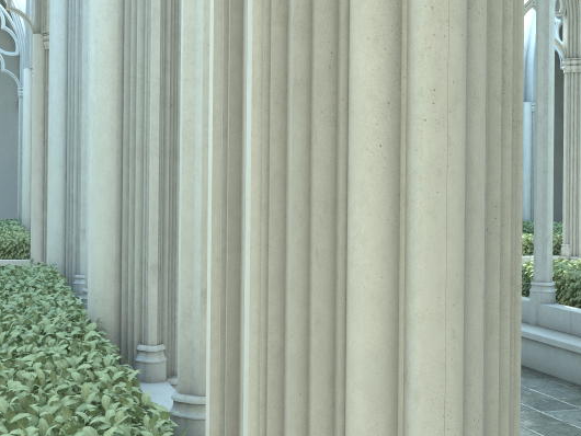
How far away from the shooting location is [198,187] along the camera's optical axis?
4396 millimetres

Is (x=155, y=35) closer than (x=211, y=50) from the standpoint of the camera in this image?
No

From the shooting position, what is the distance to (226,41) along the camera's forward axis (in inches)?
104

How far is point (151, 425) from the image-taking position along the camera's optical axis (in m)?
3.36

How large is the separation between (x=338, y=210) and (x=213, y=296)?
61 centimetres

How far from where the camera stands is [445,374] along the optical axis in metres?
2.10

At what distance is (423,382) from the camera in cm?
210

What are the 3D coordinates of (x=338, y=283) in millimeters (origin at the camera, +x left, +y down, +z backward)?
(-106, 146, -2204)

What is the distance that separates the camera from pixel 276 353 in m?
2.26

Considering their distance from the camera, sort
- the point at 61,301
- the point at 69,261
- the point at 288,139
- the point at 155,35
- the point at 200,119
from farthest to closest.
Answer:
the point at 69,261 > the point at 61,301 > the point at 155,35 > the point at 200,119 > the point at 288,139

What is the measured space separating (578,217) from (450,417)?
16.0m

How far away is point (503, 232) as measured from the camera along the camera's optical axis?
238 centimetres

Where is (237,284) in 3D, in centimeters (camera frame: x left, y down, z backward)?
(15, 18, -265)

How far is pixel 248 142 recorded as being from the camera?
229 centimetres

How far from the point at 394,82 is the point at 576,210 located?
16.0m

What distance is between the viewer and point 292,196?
222 centimetres

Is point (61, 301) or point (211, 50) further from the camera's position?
point (61, 301)

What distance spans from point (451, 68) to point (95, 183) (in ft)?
13.5

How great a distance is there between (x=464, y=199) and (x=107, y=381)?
2.30 meters

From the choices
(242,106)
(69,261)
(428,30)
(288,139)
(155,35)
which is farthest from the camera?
(69,261)

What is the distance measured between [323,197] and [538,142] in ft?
27.5

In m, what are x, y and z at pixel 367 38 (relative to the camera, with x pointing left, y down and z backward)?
(-0.17, -0.39, -2.14)
